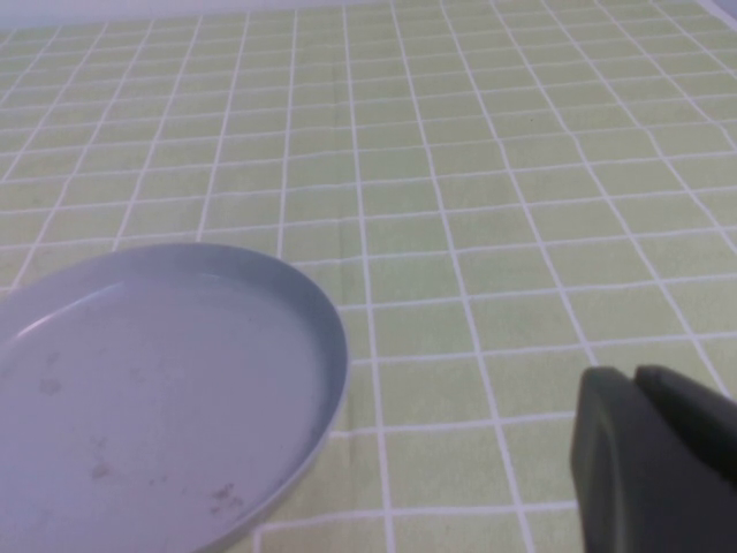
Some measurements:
Prompt: Tell me how far into the scene point [542, 54] sits, measured from the camera.
Response: 606 millimetres

Prompt: Can you measure point [669, 459] to point [404, 31]?
Response: 634 millimetres

Prompt: Looking at this photo, is point [123, 251] or point [404, 31] farther from where the picture was taken?
Response: point [404, 31]

Prompt: Which has the lower depth value, point [280, 153] or point [615, 479]?
Response: point [615, 479]

Prompt: distance camera point [669, 459]
Response: 91 millimetres

Prompt: How far is point [75, 479] away from point [542, 54]?
Response: 502 millimetres

